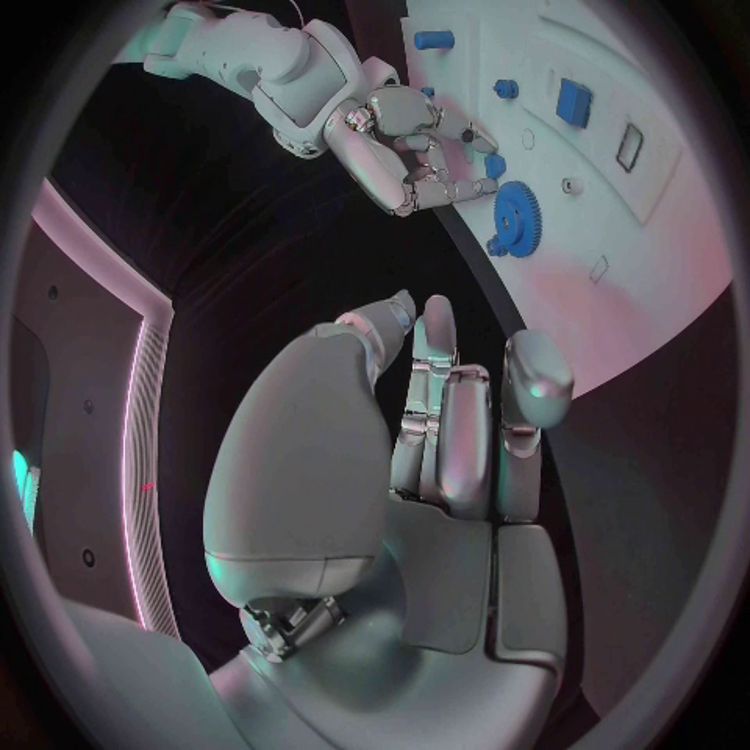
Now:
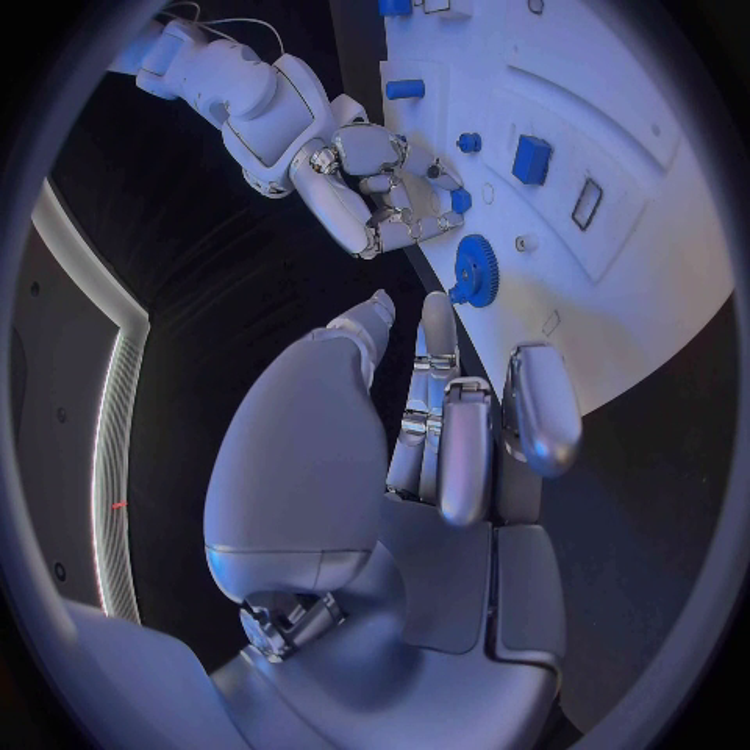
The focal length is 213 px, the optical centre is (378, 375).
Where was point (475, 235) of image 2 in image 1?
[516, 181]
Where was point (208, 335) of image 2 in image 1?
[235, 312]
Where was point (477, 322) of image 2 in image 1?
[517, 274]
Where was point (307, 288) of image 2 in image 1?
[333, 257]
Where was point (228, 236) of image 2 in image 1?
[250, 215]
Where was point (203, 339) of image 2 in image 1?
[231, 317]
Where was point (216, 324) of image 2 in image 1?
[242, 300]
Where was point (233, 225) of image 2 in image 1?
[254, 203]
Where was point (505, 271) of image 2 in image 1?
[548, 217]
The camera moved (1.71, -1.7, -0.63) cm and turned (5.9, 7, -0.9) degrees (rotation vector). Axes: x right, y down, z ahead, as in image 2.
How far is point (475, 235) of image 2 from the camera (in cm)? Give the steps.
Same point in image 1: (516, 181)
Lens distortion: too large to triangulate
Depth ≈ 17.6 cm
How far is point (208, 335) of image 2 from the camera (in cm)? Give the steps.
Same point in image 1: (235, 312)
Lens distortion: too large to triangulate
Depth ≈ 81.6 cm
